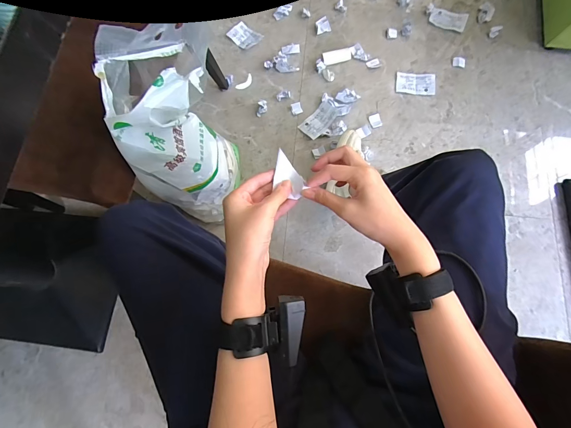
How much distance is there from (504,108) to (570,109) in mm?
204

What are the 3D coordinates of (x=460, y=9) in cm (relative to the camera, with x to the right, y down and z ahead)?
(65.1, -76.0, 114.3)

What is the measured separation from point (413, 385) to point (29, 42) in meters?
0.471

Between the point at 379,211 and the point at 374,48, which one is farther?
the point at 374,48

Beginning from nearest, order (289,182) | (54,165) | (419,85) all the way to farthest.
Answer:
(289,182), (54,165), (419,85)

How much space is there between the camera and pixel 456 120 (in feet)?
3.315

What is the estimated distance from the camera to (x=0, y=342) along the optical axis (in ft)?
2.792

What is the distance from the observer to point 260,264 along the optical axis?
1.049ft

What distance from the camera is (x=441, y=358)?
291 millimetres

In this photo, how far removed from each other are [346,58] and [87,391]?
50.56 inches

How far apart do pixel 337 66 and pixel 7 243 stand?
1095 mm

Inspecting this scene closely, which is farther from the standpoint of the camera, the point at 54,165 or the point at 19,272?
the point at 19,272

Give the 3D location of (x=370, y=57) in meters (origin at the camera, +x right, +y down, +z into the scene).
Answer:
(0.298, -0.552, 1.081)

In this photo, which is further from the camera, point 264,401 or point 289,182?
point 289,182

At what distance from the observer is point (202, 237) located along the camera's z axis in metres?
0.488

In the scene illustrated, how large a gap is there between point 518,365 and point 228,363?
34.2 cm

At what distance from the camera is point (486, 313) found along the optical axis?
357mm

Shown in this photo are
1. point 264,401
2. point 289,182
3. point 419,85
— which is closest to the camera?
point 264,401

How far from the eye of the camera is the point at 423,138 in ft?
3.283

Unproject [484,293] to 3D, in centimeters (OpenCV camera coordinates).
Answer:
(23.4, 9.4, 36.2)

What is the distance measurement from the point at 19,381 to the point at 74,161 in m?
0.708

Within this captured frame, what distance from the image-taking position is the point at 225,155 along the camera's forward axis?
0.808m

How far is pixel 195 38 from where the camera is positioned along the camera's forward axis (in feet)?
1.780
